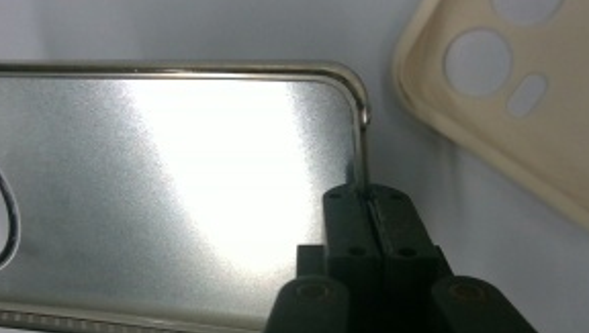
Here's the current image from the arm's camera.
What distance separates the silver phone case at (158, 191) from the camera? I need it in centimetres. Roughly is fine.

Approx. 11 cm.

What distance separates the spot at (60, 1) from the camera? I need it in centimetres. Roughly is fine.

Approx. 18 cm.

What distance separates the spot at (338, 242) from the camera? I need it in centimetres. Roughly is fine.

Approx. 8 cm.

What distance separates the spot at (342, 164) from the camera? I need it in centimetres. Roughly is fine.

Approx. 10 cm.

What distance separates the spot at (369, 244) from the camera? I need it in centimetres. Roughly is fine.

Approx. 8 cm.

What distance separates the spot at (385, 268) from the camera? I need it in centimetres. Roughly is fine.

Approx. 7 cm.

